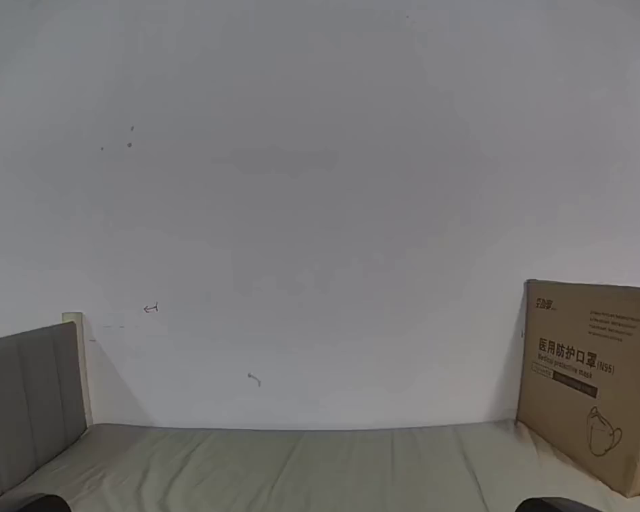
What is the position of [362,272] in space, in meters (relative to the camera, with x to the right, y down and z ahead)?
(0.133, 0.049, 1.185)

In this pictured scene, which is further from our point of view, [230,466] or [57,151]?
[57,151]

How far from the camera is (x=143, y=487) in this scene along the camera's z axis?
0.700 m

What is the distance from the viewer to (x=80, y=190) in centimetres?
113.0

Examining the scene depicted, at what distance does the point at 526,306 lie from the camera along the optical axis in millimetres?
1222

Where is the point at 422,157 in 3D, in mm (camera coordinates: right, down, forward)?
(334, -329, 1221)

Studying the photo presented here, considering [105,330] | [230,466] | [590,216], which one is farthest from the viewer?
[590,216]

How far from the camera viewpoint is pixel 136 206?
1.143 meters

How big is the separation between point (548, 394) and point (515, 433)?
0.165 meters

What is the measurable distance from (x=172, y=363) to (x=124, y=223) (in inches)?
18.83

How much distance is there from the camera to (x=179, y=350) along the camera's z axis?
44.31 inches

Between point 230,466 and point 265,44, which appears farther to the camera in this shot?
point 265,44

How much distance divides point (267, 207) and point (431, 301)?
59.5 cm

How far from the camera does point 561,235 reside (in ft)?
4.075

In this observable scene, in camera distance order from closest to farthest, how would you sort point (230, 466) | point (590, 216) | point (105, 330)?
point (230, 466) → point (105, 330) → point (590, 216)

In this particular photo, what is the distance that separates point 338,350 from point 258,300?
0.957 feet

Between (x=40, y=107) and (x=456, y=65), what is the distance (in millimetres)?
1520

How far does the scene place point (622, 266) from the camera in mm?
1253

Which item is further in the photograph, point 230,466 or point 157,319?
point 157,319

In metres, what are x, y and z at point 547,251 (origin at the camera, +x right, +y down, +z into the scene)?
(0.814, -0.041, 1.236)

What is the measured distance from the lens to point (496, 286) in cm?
121.6

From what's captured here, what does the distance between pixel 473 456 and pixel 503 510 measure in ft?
0.929

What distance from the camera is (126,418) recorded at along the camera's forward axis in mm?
1092
